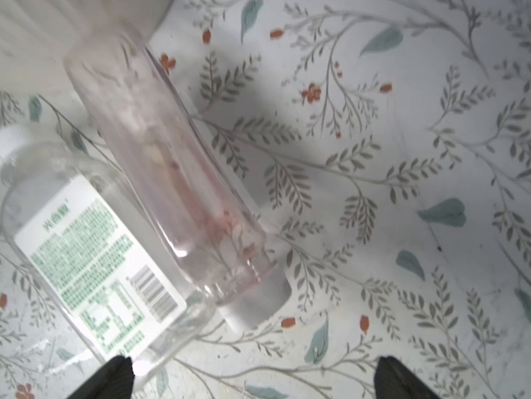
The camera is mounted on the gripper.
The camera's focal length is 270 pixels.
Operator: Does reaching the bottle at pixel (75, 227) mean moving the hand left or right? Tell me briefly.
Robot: For alignment with the bottle at pixel (75, 227), the direction of travel is left.
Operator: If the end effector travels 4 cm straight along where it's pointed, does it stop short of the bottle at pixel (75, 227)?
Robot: Yes
